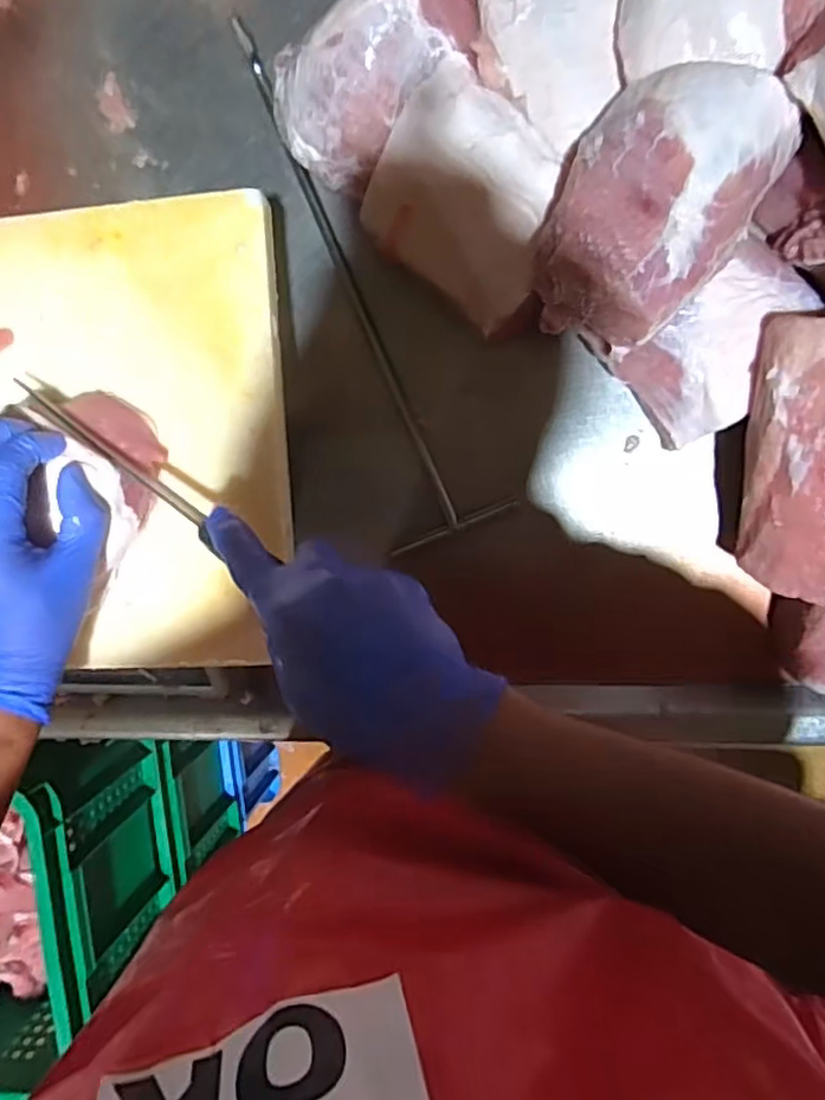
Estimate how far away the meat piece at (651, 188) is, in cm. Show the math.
Opposite edges: (740, 65), (573, 333)
Actual span ~ 20.4 cm
Span in pixels = sqrt((740 - 573)**2 + (333 - 65)**2) = 316 px
Focal length ~ 720 px
Distance = focal length * actual span / span in pixels = 720 * 20.4 / 316 = 46.5 cm
